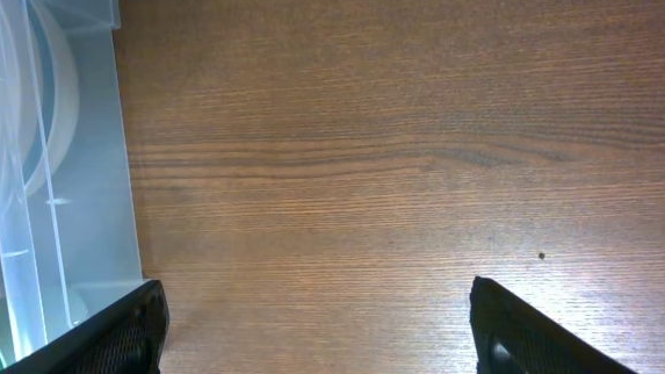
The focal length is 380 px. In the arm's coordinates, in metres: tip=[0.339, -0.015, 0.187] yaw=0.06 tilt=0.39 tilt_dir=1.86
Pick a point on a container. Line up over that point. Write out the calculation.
Container: at (38, 1)
Where the gripper would land: (335, 198)
Error right in the image ≈ -0.179 m
Error up in the image ≈ 0.127 m
Image right, in the arm's axes = (cos(yaw), sin(yaw)) = (cos(0.06), sin(0.06)) = (0.998, 0.060)
Image up, in the arm's axes = (-sin(yaw), cos(yaw)) = (-0.060, 0.998)
Move = error right × image right + error up × image up = -0.179 × (0.998, 0.060) + 0.127 × (-0.060, 0.998) = (-0.186, 0.116) m
Target = tip + move = (0.339, -0.015) + (-0.186, 0.116) = (0.153, 0.101) m
Distance to move = √((-0.186)² + 0.116²) = 0.219 m
Lined up to begin with (within 0.02 m)? 0.219 ≥ 0.02, so no
